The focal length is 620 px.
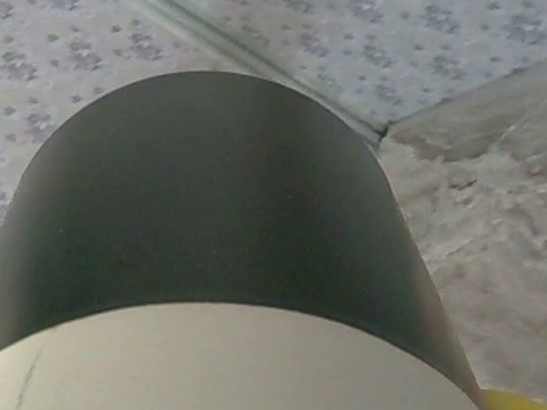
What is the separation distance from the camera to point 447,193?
718 mm

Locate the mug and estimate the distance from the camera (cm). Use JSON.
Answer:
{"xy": [207, 228], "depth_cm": 7.3}

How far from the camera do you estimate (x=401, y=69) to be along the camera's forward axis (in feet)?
2.68

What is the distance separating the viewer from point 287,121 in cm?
10.2

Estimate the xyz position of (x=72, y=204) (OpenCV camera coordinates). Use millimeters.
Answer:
(-27, 0, 81)

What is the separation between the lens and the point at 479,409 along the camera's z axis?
0.242ft

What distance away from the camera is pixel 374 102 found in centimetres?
91.0

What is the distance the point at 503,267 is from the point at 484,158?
0.496 feet

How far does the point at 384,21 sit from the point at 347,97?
7.53 inches

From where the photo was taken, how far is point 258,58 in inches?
35.19

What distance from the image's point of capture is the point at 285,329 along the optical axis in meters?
0.06

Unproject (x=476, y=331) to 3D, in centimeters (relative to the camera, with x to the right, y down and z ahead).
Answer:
(17.8, 11.2, 57.9)

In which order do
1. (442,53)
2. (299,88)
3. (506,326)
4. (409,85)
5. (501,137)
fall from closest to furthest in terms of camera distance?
(506,326) < (501,137) < (442,53) < (409,85) < (299,88)

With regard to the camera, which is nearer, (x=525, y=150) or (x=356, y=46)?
(x=525, y=150)

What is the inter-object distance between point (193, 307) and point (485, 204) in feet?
2.07

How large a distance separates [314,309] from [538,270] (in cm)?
53.6

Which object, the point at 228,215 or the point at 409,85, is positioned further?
the point at 409,85

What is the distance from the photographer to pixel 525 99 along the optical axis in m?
0.69
